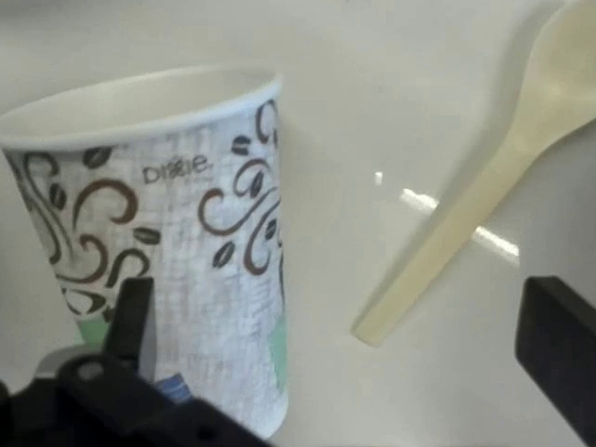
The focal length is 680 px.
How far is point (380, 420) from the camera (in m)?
0.264
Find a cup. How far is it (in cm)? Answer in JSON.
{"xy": [139, 152], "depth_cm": 17.3}
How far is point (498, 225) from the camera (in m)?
0.242
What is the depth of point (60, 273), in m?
0.198
